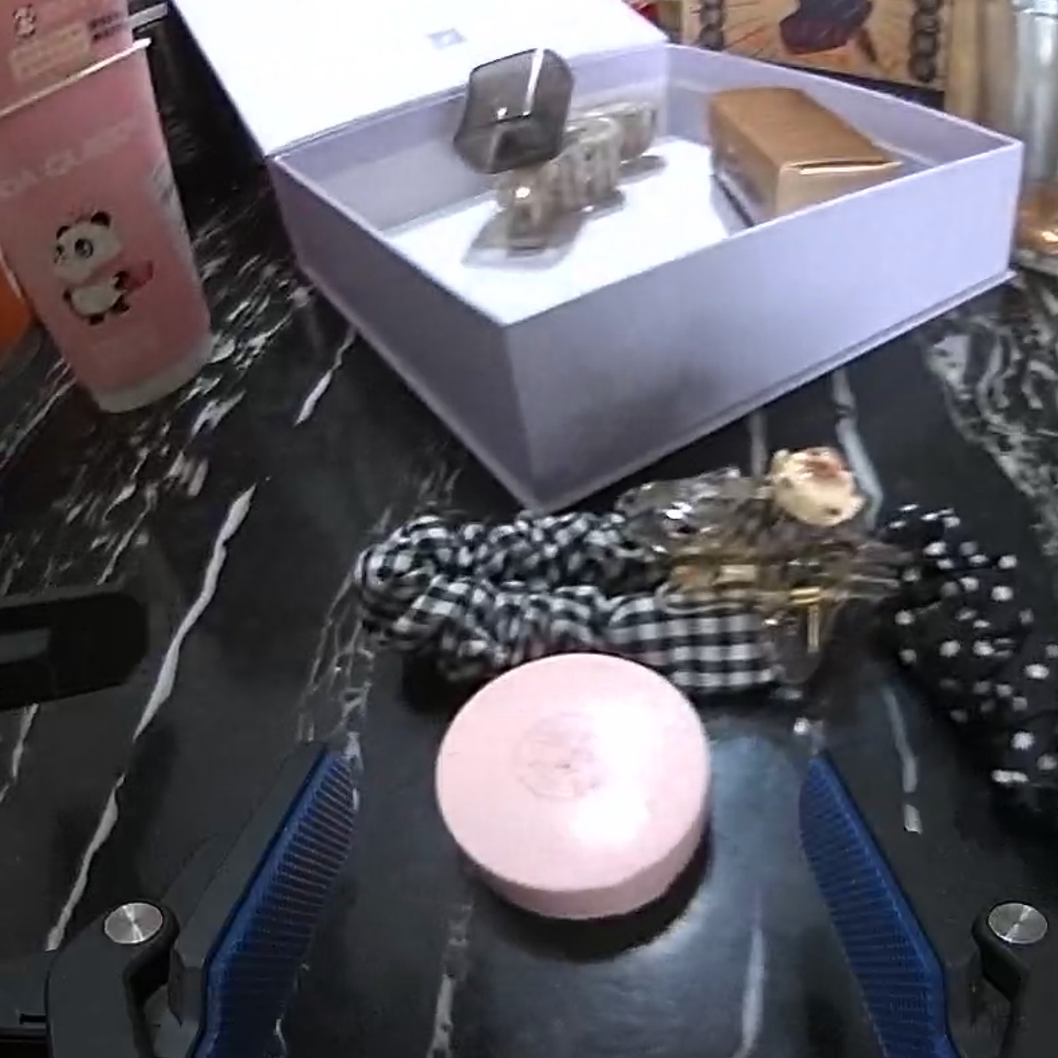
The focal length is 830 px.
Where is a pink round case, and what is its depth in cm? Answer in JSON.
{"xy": [574, 771], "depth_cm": 14.3}
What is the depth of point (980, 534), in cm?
19.8
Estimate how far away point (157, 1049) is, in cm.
6.0
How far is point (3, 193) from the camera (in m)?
0.215
